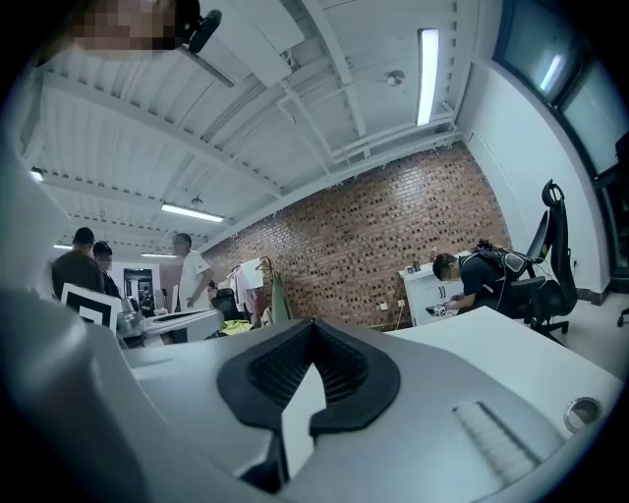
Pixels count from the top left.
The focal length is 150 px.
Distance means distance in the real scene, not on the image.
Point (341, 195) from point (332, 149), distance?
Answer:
74 cm
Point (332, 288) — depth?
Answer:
222 cm
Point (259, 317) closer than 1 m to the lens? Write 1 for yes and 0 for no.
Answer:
0
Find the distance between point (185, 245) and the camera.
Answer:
139 cm
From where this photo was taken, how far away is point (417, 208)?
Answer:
179 cm
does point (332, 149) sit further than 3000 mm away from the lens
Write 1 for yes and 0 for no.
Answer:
0
